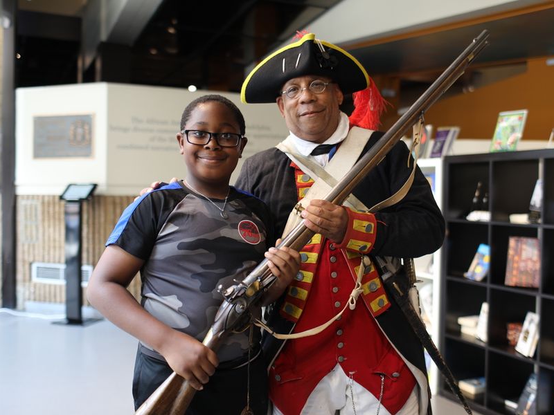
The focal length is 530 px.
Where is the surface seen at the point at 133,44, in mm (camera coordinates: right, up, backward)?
(-2074, 2356, -7640)

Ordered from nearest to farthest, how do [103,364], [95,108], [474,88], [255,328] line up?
[255,328]
[103,364]
[95,108]
[474,88]

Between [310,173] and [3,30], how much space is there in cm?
601

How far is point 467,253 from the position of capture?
369 cm

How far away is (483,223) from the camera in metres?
3.43

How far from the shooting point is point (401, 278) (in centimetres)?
155

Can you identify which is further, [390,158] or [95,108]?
[95,108]

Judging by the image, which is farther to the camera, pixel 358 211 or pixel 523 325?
pixel 523 325

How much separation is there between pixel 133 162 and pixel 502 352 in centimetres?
428

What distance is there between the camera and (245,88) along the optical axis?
5.82ft

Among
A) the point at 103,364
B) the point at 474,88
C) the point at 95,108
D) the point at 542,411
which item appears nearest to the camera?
the point at 542,411

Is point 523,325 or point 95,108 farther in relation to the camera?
point 95,108

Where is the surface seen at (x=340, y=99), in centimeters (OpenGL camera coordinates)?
(20, 34, -167)

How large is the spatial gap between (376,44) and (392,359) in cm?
500

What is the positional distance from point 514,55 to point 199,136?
18.7ft

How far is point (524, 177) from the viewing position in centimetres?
335

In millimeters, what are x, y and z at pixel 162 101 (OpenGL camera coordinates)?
(-1319, 1224, -6086)

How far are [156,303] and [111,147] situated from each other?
4.91m

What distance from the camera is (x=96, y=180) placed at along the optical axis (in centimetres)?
587

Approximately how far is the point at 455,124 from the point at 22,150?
5973 mm

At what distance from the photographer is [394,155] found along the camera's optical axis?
61.3 inches

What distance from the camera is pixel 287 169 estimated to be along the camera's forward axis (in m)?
1.64

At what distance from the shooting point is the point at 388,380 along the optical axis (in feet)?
4.79
